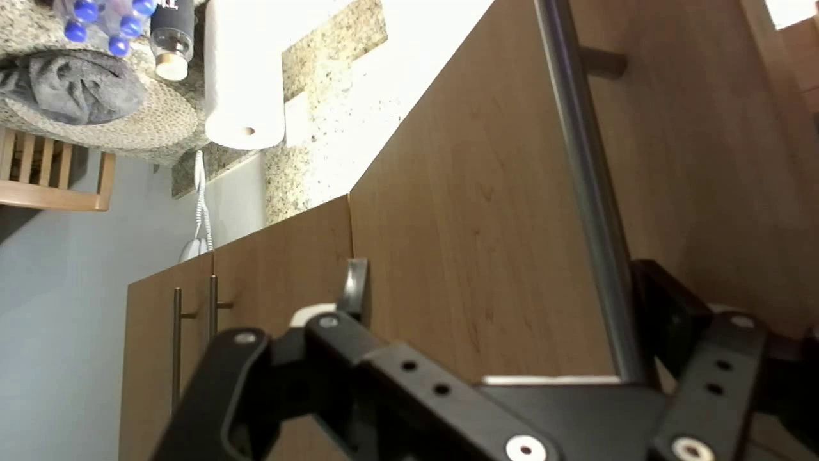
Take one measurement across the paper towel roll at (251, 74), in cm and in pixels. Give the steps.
True size ≈ 15.2 cm
Endpoints: (205, 75), (282, 74)
Apparent size = √((282 − 205)² + (75 − 74)²) = 77 px
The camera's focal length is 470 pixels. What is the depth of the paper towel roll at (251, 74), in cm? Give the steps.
Depth = focal length × true size / apparent size = 470 × 15.2 / 77 = 92.8 cm
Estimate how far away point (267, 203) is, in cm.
112.6
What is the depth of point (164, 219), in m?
1.46
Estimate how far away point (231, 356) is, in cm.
10.0
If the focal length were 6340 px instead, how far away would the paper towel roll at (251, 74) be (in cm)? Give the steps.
Depth = focal length × true size / apparent size = 6340 × 15.2 / 77 = 1251.5 cm
